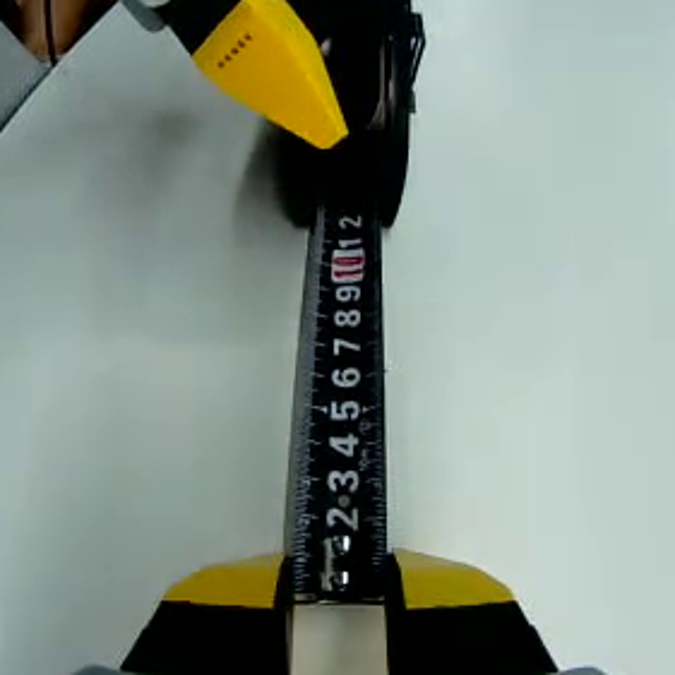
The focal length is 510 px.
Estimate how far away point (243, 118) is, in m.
0.23
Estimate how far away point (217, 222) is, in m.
0.20
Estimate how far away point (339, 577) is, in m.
0.11
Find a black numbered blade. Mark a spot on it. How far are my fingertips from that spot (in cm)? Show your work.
Where the fingertips would meet: at (340, 548), depth: about 12.5 cm
Black numbered blade: at (339, 399), depth: about 13.7 cm
Ahead = object depth - fingertip depth = 13.7 - 12.5 = 1.2 cm
Right of the fingertips: about 0.0 cm
Down from the fingertips: about -3.9 cm
Total distance = sqrt(ahead^2 + right^2 + down^2) = sqrt(1.2^2 + 0.0^2 + (-3.9)^2) = 4.1 cm
